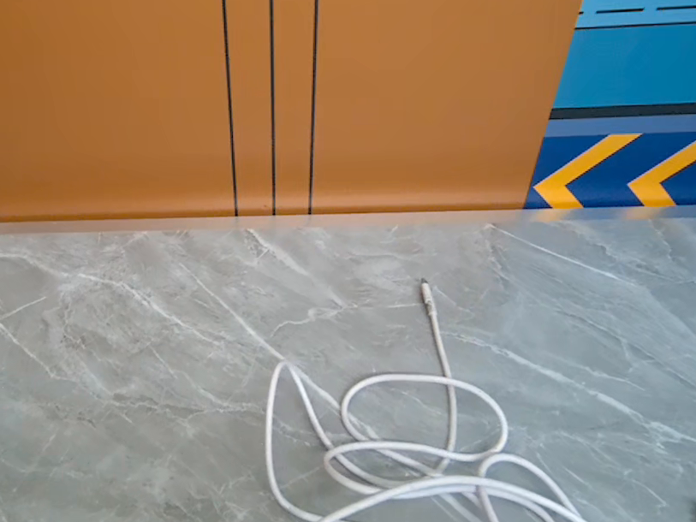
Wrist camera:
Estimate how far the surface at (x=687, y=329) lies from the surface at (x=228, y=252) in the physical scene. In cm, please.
34.1 centimetres
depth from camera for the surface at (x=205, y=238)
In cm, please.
50.7 centimetres
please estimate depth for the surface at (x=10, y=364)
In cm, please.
38.2 centimetres
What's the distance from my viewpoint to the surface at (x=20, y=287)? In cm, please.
44.0 centimetres
